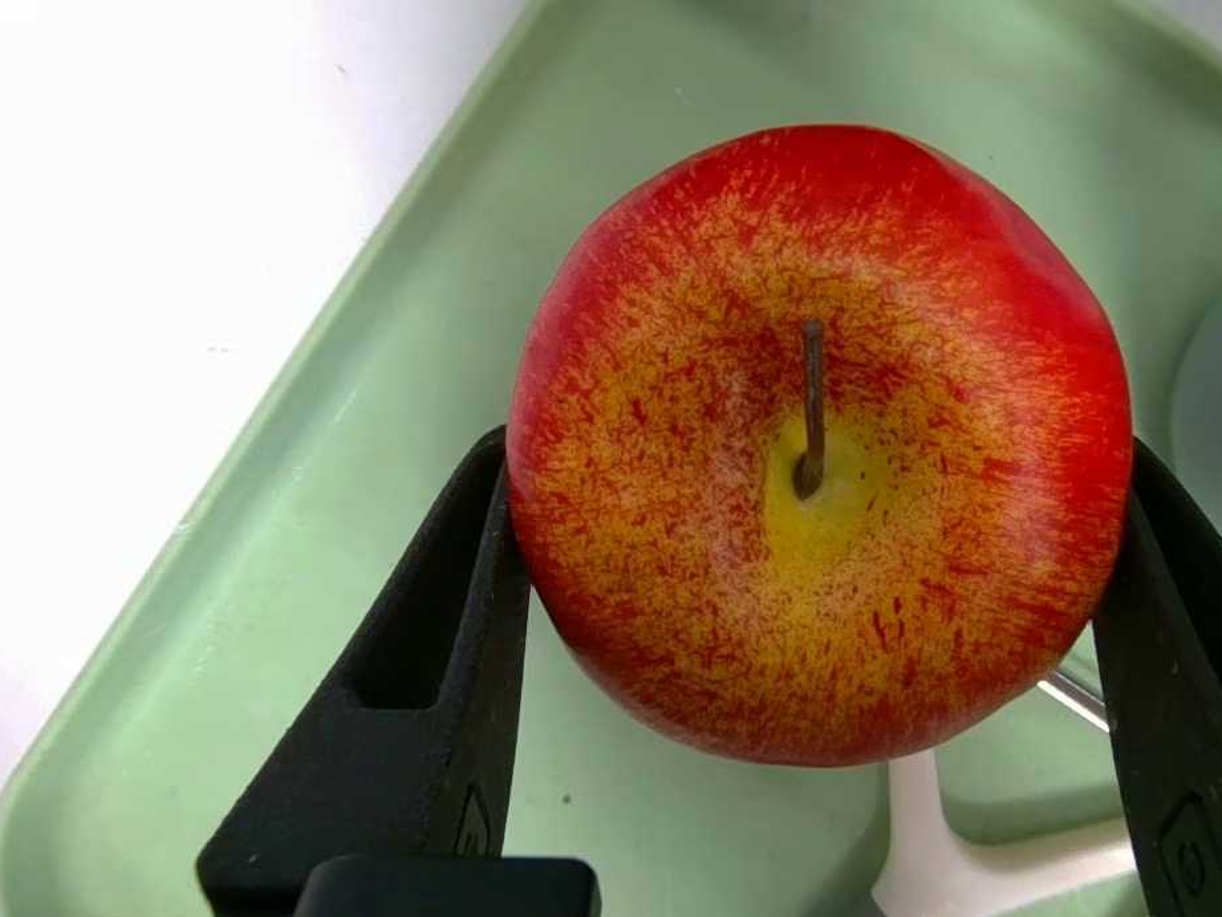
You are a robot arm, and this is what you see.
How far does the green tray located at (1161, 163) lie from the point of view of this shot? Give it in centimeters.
15.9 cm
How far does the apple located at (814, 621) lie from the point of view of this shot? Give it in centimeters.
8.8 cm
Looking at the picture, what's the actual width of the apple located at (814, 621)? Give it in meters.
0.067 m
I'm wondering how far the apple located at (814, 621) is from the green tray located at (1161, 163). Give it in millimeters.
125 mm
